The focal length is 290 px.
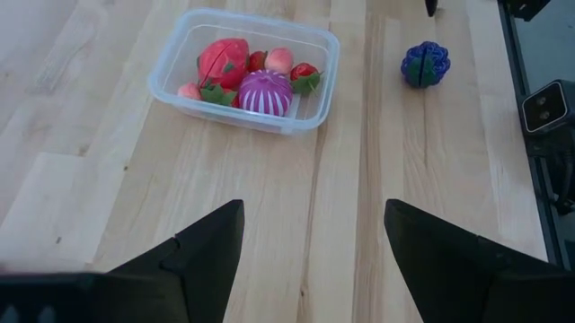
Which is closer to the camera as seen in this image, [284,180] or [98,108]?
[284,180]

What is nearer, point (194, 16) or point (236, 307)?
point (236, 307)

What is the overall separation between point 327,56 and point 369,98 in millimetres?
71

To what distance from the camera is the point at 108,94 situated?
0.326m

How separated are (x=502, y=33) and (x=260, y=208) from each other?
39.6cm

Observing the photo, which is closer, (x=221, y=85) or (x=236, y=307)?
(x=236, y=307)

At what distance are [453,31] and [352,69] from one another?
0.158 m

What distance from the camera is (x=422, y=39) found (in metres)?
0.376

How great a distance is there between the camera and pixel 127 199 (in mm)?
281

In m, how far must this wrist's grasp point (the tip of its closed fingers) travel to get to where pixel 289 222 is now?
0.173

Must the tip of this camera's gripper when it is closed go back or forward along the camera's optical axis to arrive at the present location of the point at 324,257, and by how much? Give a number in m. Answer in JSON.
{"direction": "forward", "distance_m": 0.157}

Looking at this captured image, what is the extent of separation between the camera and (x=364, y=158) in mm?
307

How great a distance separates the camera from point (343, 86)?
1.123 ft

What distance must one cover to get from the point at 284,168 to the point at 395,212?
0.682 feet

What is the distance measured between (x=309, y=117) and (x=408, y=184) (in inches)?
4.98

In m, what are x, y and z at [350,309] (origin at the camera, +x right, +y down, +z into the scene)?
(0.053, 0.127, 0.251)

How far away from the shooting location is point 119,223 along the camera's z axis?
0.892ft

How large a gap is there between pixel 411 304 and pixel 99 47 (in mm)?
444

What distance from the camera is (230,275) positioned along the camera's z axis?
0.090 meters

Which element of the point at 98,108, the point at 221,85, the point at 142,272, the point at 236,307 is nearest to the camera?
the point at 142,272

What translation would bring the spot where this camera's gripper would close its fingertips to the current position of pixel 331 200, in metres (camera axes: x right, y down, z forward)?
(0.031, 0.017, 0.179)

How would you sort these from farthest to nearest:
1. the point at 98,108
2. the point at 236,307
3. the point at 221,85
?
the point at 98,108, the point at 221,85, the point at 236,307

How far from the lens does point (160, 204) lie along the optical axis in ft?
0.920

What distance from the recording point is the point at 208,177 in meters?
0.293

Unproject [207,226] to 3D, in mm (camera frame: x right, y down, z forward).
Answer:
(-23, 17, 81)

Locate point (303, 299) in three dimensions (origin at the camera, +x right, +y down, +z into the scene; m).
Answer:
(0.012, 0.118, 0.253)

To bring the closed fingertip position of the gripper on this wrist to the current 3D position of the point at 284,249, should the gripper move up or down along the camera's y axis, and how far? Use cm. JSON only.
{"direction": "down", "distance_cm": 6.0}
